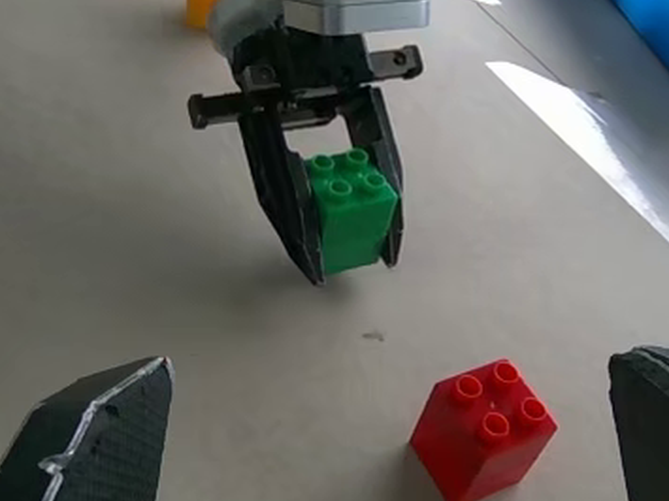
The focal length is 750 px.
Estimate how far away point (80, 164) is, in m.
0.331
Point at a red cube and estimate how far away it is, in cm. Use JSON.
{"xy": [481, 432], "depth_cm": 21.9}
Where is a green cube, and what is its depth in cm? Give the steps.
Pixel: (355, 196)
Edges: (347, 152), (366, 263)
Size in pixels = sqrt((366 - 347)^2 + (263 - 152)^2) = 113 px
Physical size ≈ 4.4 cm
Depth = focal length * physical size / size in pixels = 750 * 4.4 / 113 = 29.2 cm
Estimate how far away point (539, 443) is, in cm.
23.1
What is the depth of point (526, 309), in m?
0.330
